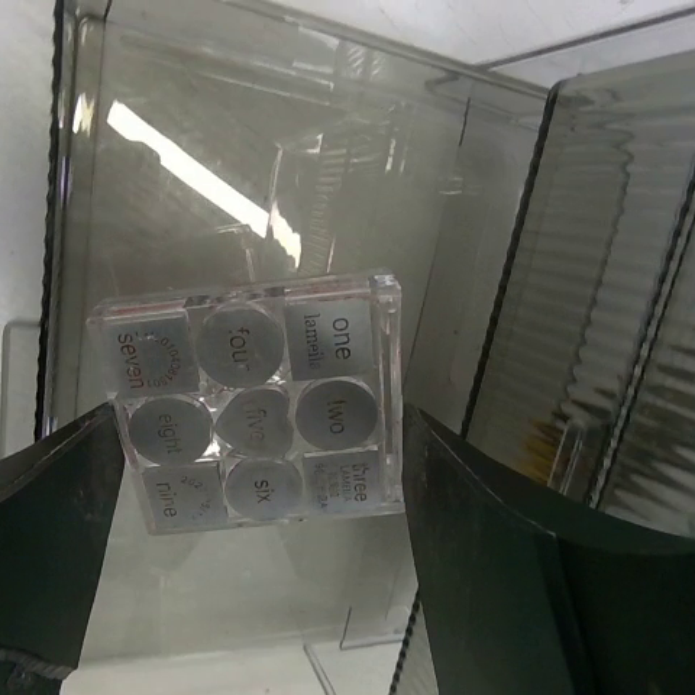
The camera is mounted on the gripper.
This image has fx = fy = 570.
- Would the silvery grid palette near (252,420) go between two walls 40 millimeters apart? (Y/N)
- N
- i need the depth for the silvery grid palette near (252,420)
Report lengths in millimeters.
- 136 millimeters
